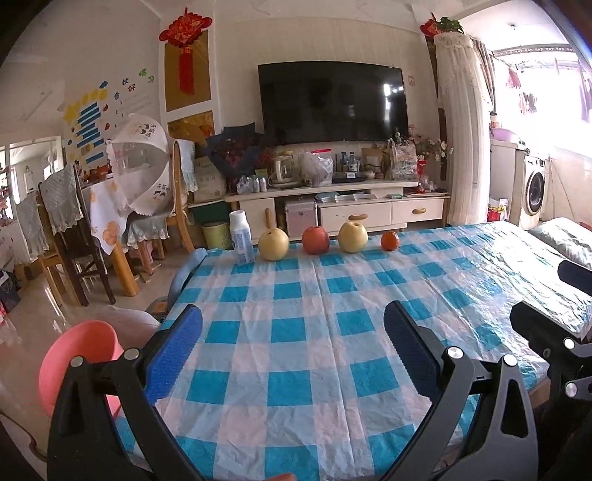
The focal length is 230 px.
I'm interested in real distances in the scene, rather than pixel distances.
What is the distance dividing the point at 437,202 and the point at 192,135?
82.40 inches

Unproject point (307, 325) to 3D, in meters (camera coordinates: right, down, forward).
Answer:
(0.025, 0.137, 0.357)

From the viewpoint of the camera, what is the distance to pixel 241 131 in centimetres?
155.0

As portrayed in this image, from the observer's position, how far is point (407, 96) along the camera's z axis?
1.511 metres

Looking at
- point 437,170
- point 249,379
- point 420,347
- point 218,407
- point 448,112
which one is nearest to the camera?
point 420,347

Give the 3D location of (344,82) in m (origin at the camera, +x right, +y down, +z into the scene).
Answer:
(0.411, -1.252, 1.435)

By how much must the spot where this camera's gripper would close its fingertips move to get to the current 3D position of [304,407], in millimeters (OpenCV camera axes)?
(15, 162, 87)

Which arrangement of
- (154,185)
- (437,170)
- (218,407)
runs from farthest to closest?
(437,170)
(154,185)
(218,407)

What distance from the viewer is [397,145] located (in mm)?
1476

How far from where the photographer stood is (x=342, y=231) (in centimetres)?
57.4

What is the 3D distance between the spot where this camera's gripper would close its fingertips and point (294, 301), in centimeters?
29.9

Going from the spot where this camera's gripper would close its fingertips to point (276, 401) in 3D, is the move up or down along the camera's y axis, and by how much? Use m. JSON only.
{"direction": "down", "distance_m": 0.161}

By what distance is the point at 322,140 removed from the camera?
5.339 feet

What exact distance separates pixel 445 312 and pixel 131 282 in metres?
1.620

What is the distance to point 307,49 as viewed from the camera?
1342mm

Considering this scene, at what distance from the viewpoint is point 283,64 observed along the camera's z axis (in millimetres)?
1359

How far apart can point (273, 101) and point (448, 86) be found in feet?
4.861

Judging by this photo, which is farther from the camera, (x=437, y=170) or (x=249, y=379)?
(x=437, y=170)

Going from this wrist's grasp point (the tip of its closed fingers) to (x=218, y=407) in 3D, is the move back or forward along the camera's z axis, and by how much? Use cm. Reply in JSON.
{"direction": "forward", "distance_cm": 8.6}

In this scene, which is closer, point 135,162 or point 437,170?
point 135,162

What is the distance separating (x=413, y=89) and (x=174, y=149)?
6.573ft

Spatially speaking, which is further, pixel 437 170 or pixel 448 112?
pixel 437 170

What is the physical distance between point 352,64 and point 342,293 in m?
1.835

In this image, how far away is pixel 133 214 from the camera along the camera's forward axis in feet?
4.197

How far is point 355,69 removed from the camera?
1.385 meters

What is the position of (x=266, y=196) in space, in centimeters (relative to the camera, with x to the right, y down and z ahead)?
(-17.2, -30.4, 150.6)

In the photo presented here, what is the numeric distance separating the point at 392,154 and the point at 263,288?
151.4 centimetres
